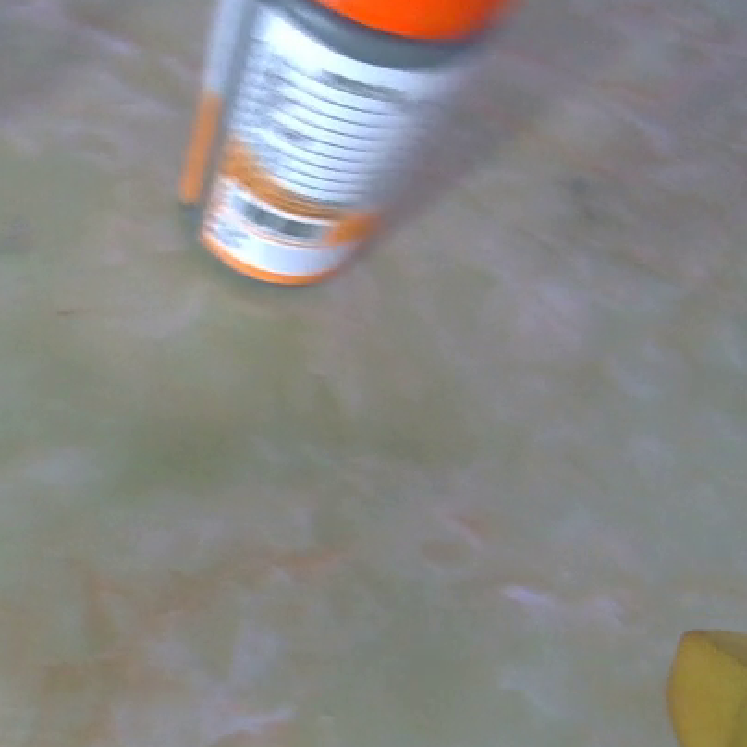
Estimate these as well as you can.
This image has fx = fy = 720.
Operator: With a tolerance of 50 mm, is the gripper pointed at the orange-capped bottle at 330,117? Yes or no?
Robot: No.
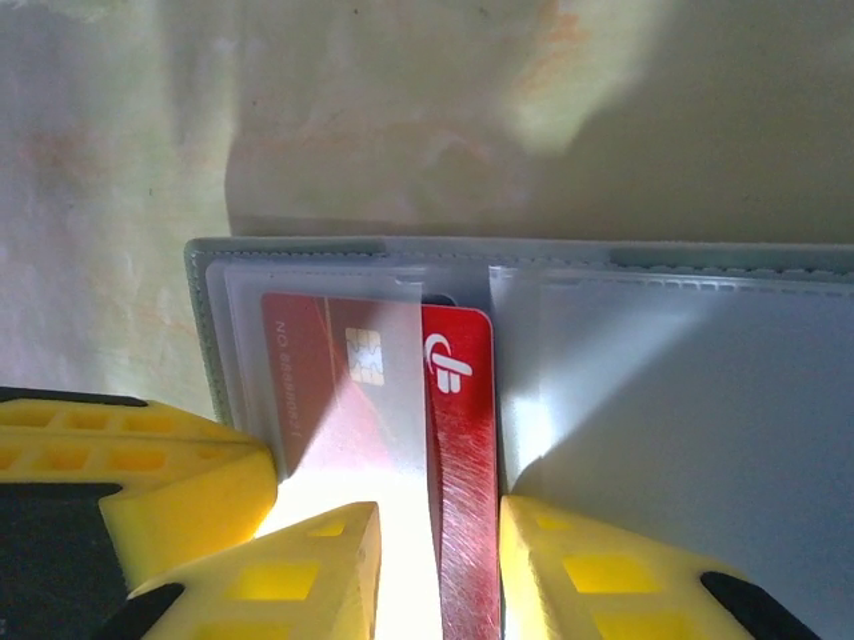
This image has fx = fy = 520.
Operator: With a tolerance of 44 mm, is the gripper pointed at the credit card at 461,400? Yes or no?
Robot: Yes.
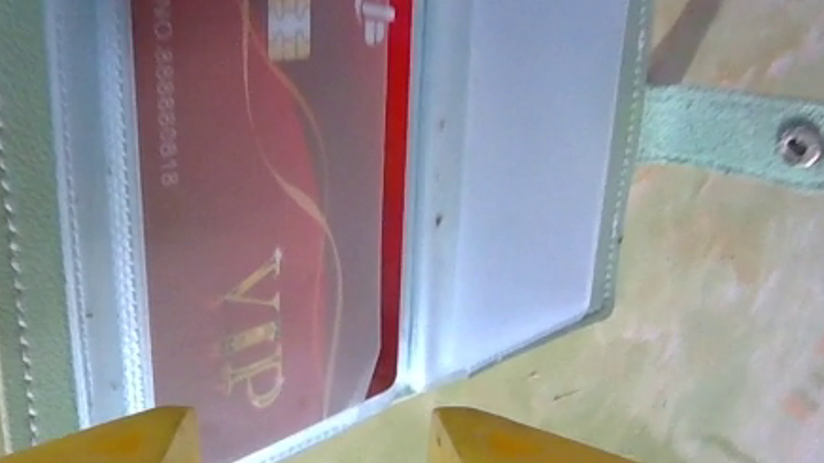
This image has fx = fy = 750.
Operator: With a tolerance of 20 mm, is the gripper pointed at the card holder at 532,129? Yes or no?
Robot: No.
